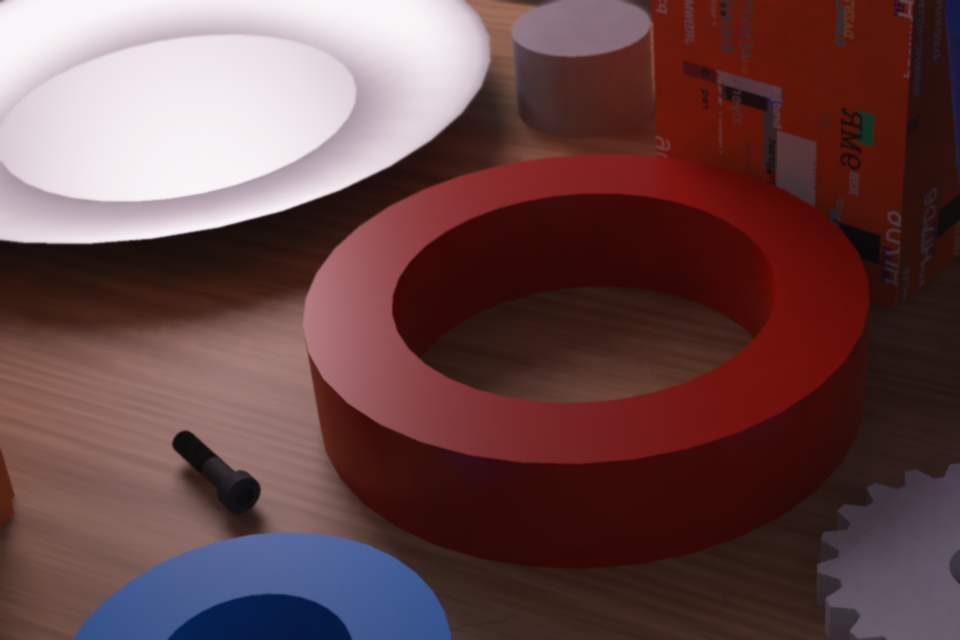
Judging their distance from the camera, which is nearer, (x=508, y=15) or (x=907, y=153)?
(x=907, y=153)

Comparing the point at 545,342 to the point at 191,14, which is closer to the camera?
the point at 545,342

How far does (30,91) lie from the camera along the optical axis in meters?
0.492

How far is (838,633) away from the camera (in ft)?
0.956

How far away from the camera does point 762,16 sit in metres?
0.359

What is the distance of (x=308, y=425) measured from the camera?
35.6 centimetres

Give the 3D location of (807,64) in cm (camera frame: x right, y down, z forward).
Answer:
(6.7, -5.2, 35.7)

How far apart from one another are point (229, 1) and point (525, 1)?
1.931 m

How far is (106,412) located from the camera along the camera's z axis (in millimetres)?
366

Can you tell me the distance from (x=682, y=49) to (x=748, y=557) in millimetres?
121

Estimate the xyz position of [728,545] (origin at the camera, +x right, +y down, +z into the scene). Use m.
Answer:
(0.045, 0.041, 0.314)

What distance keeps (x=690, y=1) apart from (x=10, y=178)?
0.185 metres

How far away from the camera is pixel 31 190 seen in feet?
1.441

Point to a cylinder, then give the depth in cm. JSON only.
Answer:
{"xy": [583, 67], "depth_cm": 43.8}

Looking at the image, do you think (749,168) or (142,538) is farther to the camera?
(749,168)

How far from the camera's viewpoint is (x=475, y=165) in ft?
1.450

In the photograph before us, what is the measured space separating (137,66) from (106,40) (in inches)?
0.74

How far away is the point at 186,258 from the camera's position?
1.364 feet
